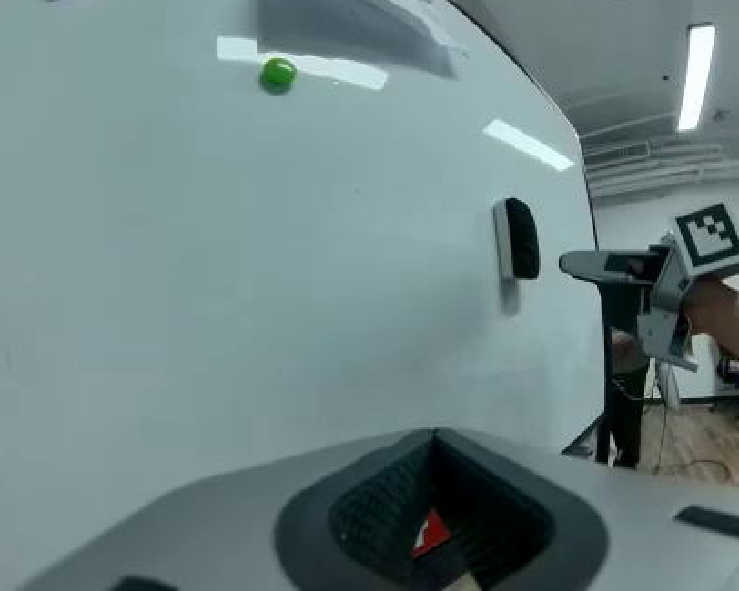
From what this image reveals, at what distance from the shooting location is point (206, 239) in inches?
6.90

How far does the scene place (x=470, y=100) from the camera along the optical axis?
347mm

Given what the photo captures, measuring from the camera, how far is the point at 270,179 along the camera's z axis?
20.0cm

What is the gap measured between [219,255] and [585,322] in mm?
650

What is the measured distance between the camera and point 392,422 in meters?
0.223

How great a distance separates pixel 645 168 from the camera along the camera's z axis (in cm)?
214.9

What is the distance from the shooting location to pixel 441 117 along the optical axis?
30.7 cm

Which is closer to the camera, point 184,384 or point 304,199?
point 184,384

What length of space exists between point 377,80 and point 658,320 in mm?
392

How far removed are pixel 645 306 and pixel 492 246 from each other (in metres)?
0.196

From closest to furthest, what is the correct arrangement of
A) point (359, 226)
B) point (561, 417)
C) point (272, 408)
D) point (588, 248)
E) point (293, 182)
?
point (272, 408) → point (293, 182) → point (359, 226) → point (561, 417) → point (588, 248)

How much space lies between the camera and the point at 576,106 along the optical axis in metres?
2.146

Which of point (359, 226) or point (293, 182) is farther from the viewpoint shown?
point (359, 226)

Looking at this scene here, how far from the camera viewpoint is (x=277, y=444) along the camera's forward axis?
17.8 centimetres

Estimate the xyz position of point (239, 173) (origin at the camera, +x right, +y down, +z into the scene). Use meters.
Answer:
(-0.097, -0.088, 0.189)

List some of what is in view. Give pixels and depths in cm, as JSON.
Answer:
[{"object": "black eraser", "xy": [523, 240], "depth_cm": 31.3}]

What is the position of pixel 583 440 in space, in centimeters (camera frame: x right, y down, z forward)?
(44.8, 32.2, 43.3)

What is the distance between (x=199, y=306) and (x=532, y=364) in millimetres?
395
